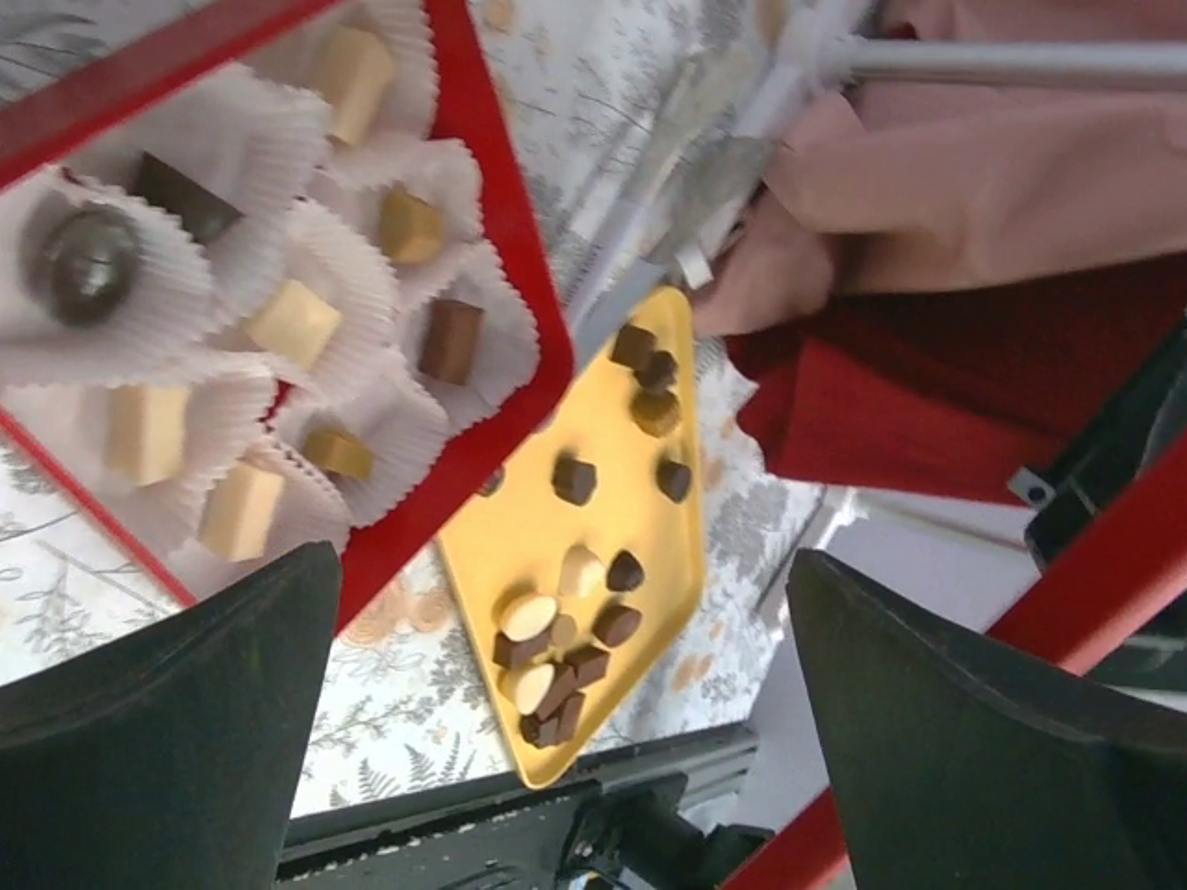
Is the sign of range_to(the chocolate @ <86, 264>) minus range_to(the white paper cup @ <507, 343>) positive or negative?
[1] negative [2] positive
[1]
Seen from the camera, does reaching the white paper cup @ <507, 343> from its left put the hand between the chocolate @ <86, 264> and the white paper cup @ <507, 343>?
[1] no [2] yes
[2]
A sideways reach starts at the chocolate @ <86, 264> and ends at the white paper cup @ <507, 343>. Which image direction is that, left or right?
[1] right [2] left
[1]
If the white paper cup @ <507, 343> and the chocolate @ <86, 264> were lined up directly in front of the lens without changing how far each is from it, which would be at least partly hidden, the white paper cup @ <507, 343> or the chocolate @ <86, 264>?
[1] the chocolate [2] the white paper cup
[2]
